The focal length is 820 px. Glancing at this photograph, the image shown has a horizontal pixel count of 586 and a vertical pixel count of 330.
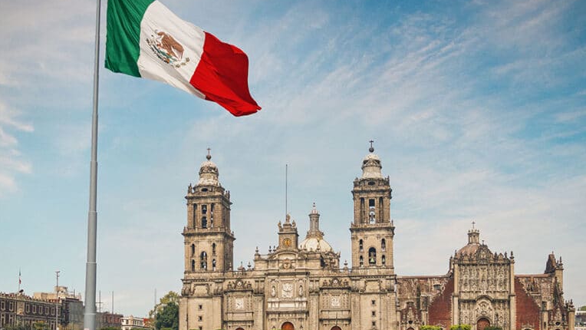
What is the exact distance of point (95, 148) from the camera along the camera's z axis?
56.6 feet

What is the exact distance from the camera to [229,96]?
18.3 meters

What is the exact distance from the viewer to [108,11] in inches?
702

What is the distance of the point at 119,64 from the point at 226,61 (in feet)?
7.83

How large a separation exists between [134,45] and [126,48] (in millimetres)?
179

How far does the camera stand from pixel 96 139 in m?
17.3

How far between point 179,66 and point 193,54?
0.41 metres

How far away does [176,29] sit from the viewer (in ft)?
59.1

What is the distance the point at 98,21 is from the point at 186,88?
235 centimetres

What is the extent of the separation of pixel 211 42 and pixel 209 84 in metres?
0.94

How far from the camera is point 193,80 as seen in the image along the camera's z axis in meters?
18.0

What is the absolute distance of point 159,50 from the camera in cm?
1789

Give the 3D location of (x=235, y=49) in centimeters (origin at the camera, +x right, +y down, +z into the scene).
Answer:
(-130, -263, 1854)

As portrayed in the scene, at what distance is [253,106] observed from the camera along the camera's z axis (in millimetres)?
18320

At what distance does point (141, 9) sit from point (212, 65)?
1.97m

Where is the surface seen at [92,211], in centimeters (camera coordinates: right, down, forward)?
(-416, 96, 1692)

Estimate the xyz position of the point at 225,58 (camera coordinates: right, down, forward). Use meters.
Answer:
(-1.52, -2.41, 18.41)

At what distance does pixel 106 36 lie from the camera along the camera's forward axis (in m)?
17.8
